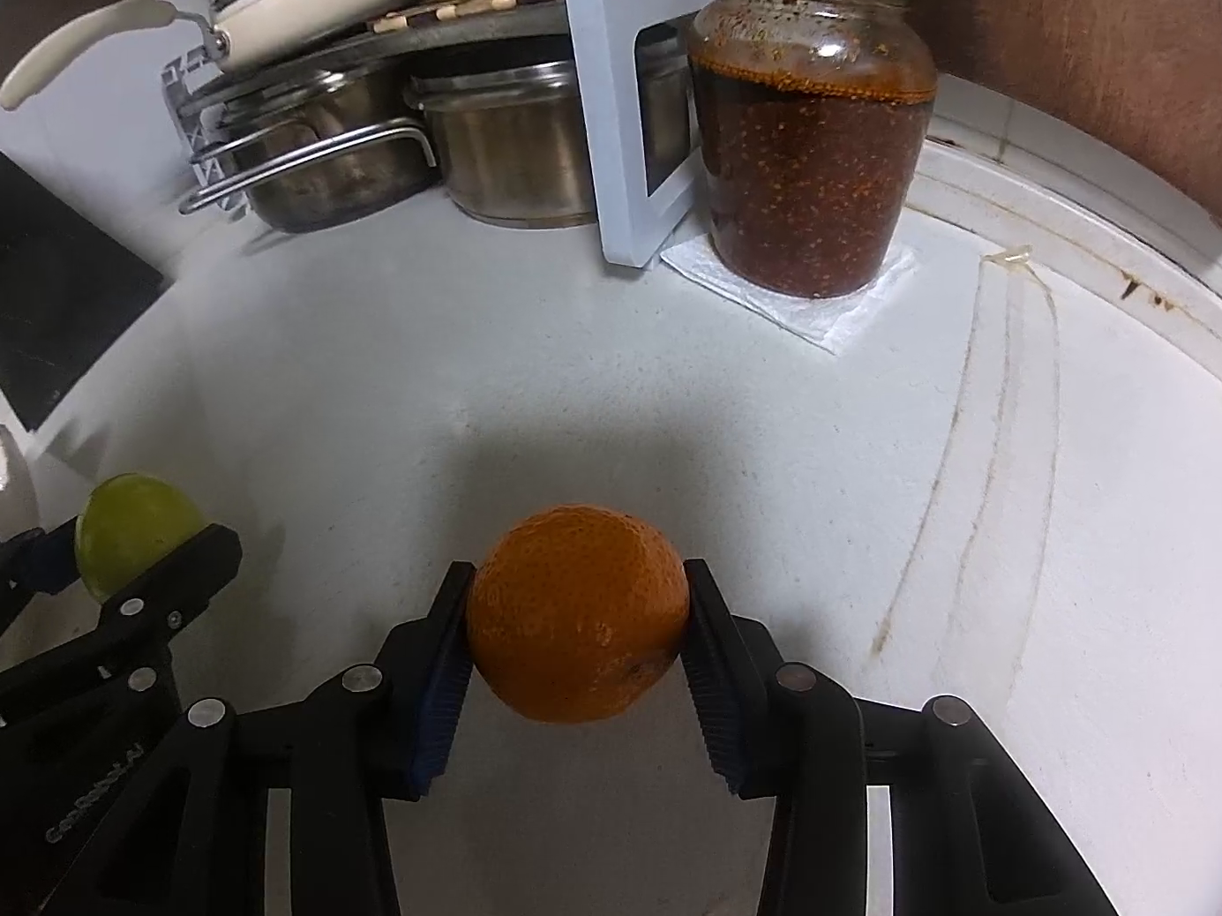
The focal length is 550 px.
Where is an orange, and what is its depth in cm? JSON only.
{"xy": [580, 603], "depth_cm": 8.7}
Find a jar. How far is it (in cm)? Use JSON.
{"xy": [815, 85], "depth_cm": 14.1}
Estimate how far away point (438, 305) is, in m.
0.25
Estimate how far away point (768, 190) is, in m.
0.18
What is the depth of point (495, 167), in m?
0.26
